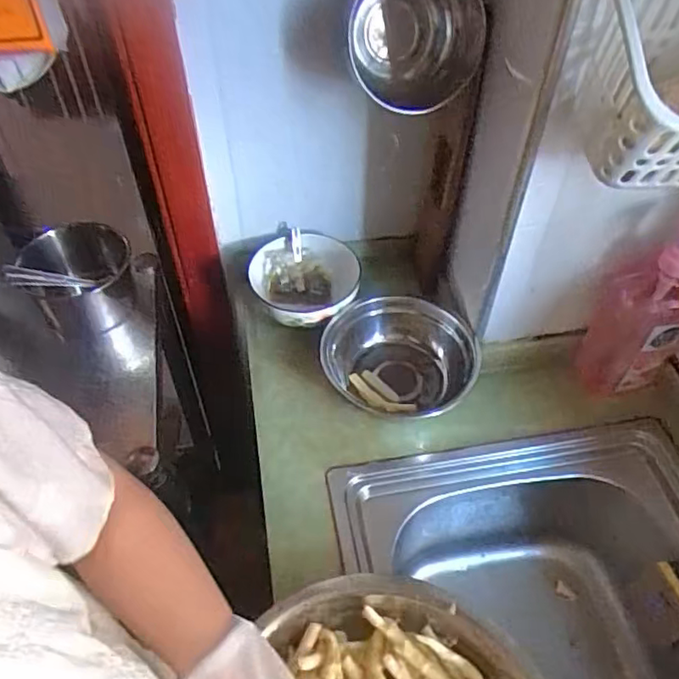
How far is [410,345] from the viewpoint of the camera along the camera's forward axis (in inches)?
32.25

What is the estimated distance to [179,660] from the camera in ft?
1.309

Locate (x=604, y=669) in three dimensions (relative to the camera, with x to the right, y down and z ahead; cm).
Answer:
(34.6, 43.0, 78.3)

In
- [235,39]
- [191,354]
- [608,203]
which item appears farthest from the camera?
[191,354]

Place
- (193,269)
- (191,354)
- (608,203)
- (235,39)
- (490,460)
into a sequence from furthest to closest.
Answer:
1. (191,354)
2. (193,269)
3. (235,39)
4. (490,460)
5. (608,203)

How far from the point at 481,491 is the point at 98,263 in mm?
667

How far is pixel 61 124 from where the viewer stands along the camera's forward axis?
83.9 cm

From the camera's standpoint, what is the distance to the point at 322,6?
0.710m

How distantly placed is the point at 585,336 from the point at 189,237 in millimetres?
588

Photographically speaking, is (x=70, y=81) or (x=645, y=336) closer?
(x=645, y=336)

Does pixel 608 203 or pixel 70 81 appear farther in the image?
pixel 70 81

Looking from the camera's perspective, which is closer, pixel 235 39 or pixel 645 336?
pixel 645 336

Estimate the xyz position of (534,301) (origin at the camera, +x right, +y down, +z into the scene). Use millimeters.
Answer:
(246, -48, 757)

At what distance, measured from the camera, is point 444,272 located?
957mm

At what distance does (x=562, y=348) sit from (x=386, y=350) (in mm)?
235

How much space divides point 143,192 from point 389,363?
44.2 centimetres

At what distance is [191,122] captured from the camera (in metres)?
0.785

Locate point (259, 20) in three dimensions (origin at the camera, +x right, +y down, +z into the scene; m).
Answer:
(-0.106, -0.422, 0.796)

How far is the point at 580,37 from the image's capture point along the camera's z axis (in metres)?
0.489

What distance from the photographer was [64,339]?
2.904 ft

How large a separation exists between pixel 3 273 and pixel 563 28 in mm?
755

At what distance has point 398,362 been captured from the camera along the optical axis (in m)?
0.822

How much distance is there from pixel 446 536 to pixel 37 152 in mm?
796
